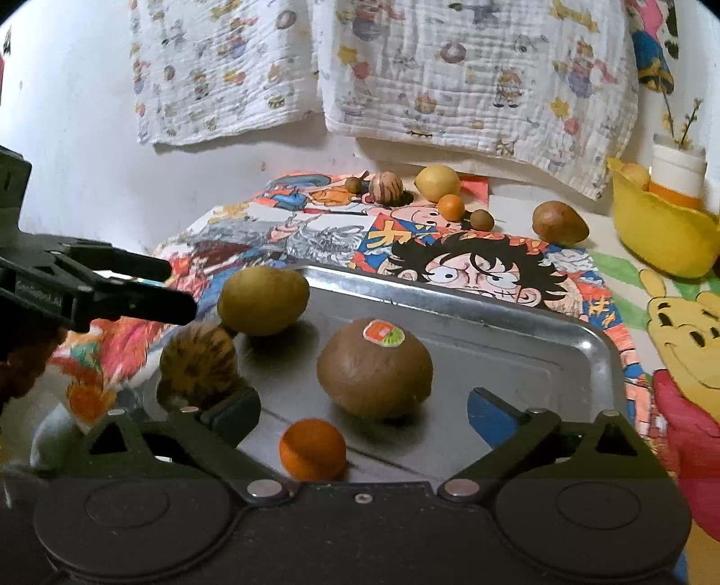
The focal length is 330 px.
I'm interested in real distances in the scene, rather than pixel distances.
the spot at pixel (x=434, y=278) ↔ the spot at pixel (x=291, y=39) distance = 44 cm
more distant: the spot at pixel (x=186, y=416) or the spot at pixel (x=231, y=136) = the spot at pixel (x=231, y=136)
the spot at pixel (x=503, y=315) → the spot at pixel (x=186, y=416) length = 23 cm
shallower of the spot at pixel (x=295, y=291) and the spot at pixel (x=278, y=158) = the spot at pixel (x=295, y=291)
the spot at pixel (x=503, y=315) observed depth = 25 cm
closest to lens, the spot at pixel (x=291, y=39) or the spot at pixel (x=434, y=278) = the spot at pixel (x=434, y=278)
the spot at pixel (x=231, y=136) to the spot at pixel (x=295, y=291) dist = 51 cm
